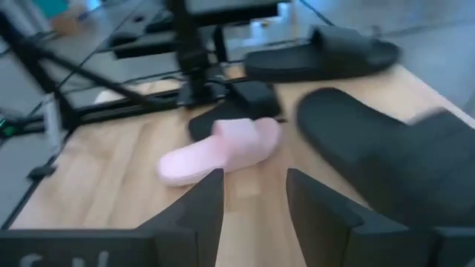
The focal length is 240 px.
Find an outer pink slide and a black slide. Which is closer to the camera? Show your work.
Outer pink slide: pixel (243, 141), depth ~ 44.0 cm
Black slide: pixel (340, 55), depth ~ 34.4 cm
Depths: 34.4 < 44.0
Answer: black slide
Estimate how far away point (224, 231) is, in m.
0.370
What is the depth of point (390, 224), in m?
0.061
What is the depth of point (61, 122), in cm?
63.5
